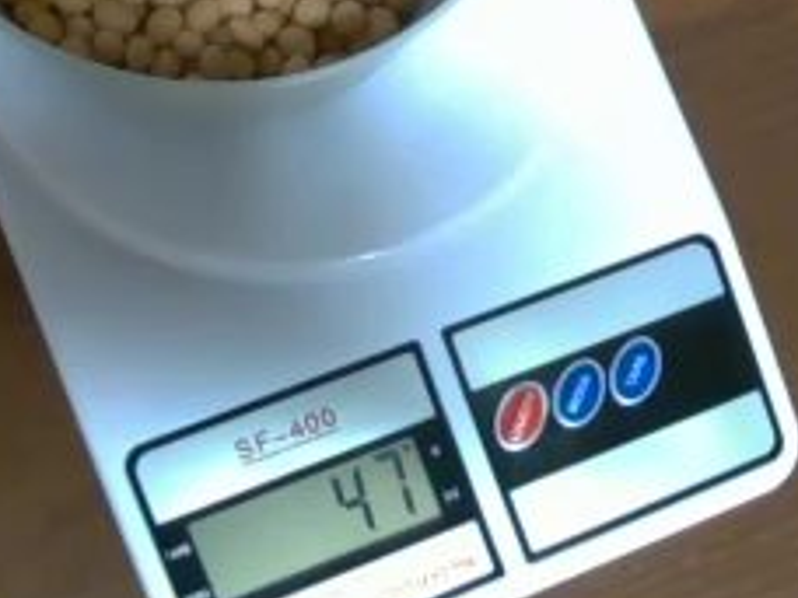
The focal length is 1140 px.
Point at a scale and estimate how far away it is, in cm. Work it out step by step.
Location: (383, 267)
Edge pixels: (22, 271), (642, 32)
Size in the image = √((642 - 22)² + (271 - 32)²) = 664 px
Real size ≈ 15.0 cm
Distance from the camera = focal length × real size / size in the image = 1140 × 15.0 / 664 = 25.8 cm
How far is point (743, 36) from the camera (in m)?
0.293
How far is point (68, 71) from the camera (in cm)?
20.1
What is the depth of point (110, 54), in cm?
21.4
